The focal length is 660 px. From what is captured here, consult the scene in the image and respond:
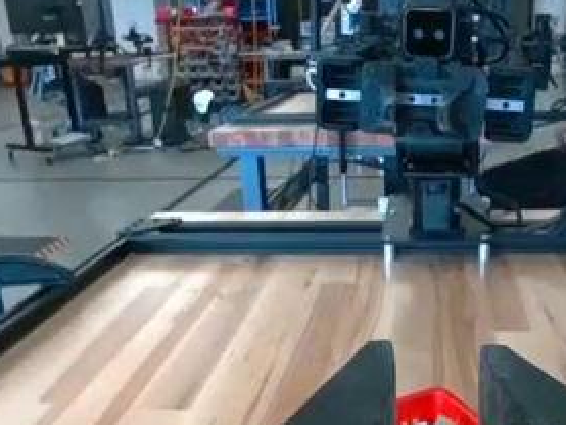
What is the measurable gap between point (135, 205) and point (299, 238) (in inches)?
120.46

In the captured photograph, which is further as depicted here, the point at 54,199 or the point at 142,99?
the point at 142,99

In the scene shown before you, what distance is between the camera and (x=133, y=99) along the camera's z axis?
461.6 centimetres

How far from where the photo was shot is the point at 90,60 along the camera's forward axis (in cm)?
460.6

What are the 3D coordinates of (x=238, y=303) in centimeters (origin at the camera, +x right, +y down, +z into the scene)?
(-3.9, 8.4, 61.9)

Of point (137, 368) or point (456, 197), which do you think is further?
point (456, 197)

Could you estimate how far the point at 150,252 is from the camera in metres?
0.794

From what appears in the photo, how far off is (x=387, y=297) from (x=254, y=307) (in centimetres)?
12.2

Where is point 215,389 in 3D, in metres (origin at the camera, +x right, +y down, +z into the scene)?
(-0.046, 0.125, 0.472)

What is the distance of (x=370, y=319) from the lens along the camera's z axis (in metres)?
0.562

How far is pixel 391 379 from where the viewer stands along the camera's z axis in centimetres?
9.3

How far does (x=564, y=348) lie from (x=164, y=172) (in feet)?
13.452

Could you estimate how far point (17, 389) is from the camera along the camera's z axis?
502 mm

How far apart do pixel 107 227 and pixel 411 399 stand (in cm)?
316.3

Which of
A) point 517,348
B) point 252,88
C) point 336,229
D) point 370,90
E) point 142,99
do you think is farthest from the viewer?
point 142,99

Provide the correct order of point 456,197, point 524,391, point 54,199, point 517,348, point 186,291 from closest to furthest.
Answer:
point 524,391 → point 517,348 → point 186,291 → point 456,197 → point 54,199

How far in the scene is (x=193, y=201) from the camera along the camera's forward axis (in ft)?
11.588

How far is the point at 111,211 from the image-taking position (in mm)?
3628

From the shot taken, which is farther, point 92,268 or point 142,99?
point 142,99

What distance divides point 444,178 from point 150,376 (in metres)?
0.378

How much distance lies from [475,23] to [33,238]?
3.029 m

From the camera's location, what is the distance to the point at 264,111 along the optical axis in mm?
1986

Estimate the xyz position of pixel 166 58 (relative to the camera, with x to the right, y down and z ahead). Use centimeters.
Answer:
(-72.1, -97.8, 448.5)
